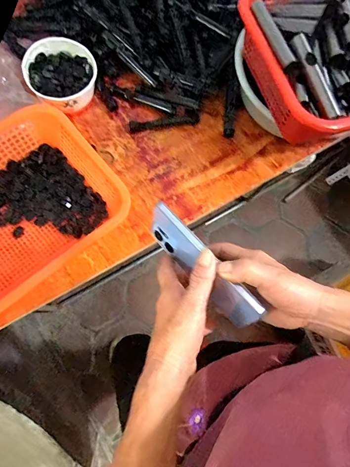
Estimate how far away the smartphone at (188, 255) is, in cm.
36.2
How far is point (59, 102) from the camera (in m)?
0.57
